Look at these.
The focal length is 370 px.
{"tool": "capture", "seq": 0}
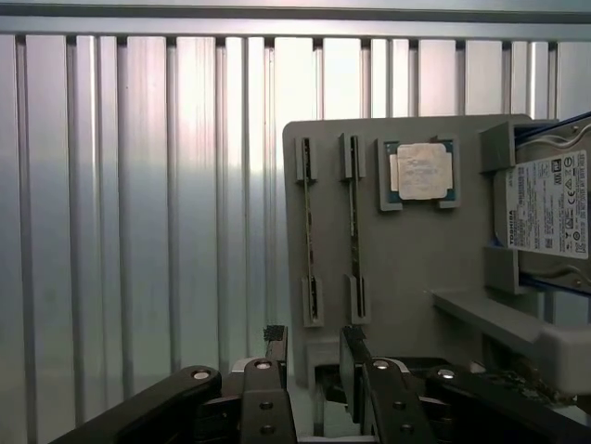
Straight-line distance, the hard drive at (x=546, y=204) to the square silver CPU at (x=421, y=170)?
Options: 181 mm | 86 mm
86 mm
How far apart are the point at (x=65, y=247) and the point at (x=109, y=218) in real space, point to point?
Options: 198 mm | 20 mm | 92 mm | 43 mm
43 mm
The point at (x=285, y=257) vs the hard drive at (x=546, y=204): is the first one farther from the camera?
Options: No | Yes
Yes
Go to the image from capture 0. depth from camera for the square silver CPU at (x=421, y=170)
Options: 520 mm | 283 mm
283 mm
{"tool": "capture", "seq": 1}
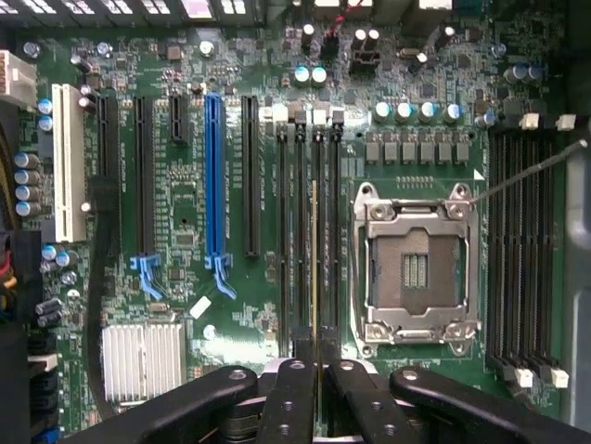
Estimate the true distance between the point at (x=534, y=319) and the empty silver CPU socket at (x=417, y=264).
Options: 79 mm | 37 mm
79 mm
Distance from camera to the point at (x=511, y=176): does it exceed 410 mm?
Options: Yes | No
No
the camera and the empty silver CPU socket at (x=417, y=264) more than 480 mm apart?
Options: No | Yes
No
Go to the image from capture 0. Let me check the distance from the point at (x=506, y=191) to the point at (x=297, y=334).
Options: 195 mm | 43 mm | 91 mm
195 mm
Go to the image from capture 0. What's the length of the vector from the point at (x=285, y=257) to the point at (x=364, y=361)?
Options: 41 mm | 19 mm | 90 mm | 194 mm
194 mm
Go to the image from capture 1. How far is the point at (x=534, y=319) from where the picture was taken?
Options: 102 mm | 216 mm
216 mm
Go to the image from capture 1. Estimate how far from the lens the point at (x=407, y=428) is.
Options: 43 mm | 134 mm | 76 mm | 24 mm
76 mm
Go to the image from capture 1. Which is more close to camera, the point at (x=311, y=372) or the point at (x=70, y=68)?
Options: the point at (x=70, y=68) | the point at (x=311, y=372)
the point at (x=311, y=372)
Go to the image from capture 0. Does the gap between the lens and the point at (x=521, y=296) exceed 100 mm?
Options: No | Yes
Yes
